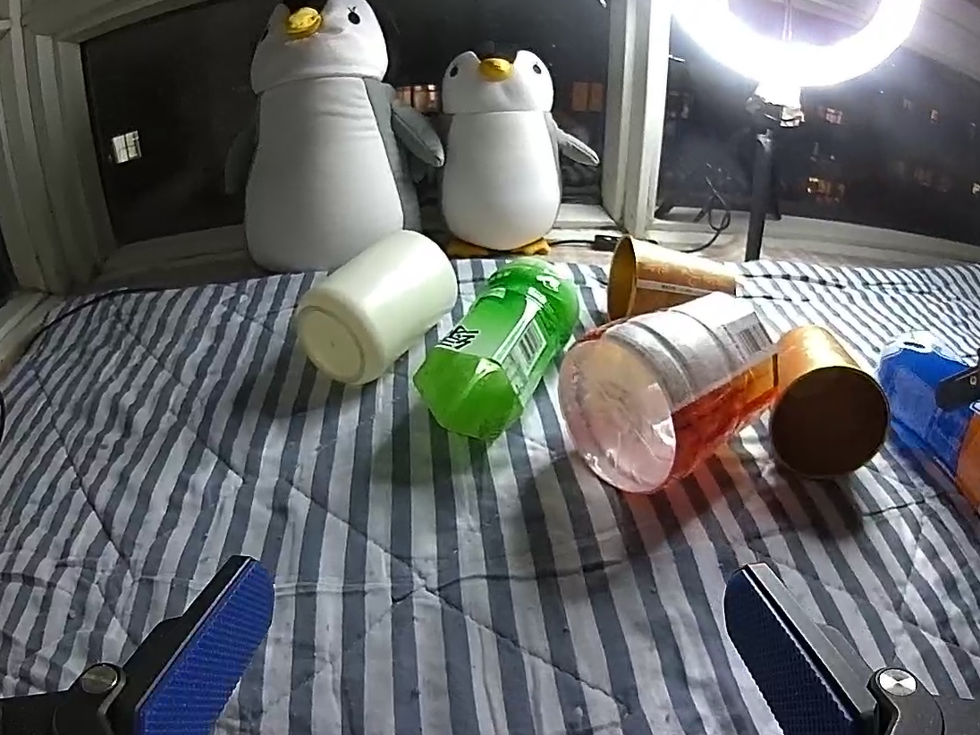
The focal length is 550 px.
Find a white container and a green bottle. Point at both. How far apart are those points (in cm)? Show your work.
White container: at (385, 296), depth ≈ 33.2 cm
Green bottle: at (479, 376), depth ≈ 28.5 cm
Difference across the image ≈ 7.9 cm
Depth difference = 33.2 − 28.5 = 4.7 cm
Distance = √(difference across the image² + depth difference²) = √(7.9² + 4.7²) = 9.2 cm
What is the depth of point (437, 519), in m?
0.27
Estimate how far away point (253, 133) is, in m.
0.45
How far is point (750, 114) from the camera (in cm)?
50.5
